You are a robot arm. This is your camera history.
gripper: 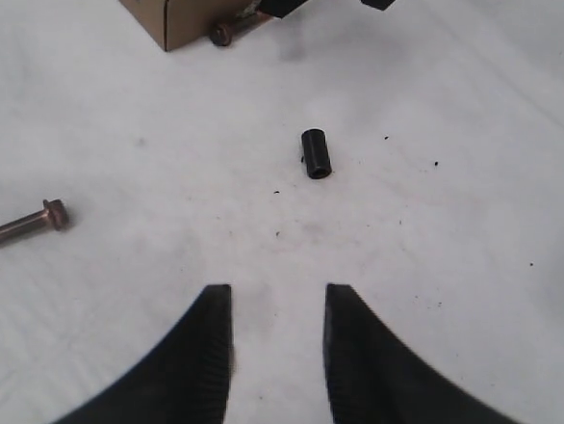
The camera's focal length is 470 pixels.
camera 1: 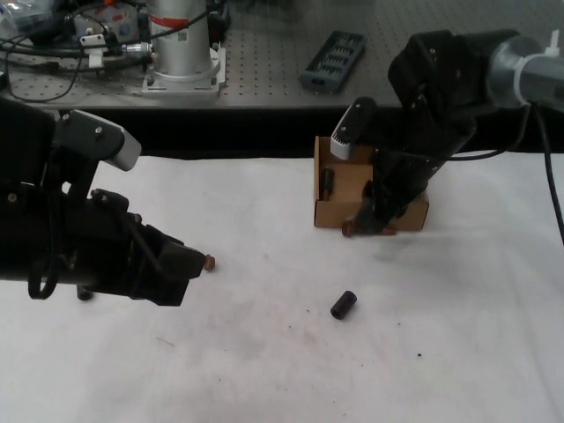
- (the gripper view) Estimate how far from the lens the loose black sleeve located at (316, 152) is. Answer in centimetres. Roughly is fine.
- 34 cm
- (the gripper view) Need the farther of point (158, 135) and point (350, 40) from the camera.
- Point (350, 40)
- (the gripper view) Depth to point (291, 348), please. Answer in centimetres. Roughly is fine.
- 29 cm
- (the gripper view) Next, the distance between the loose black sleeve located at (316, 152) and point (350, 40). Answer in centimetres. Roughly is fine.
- 14 cm
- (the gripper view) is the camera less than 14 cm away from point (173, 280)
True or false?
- False
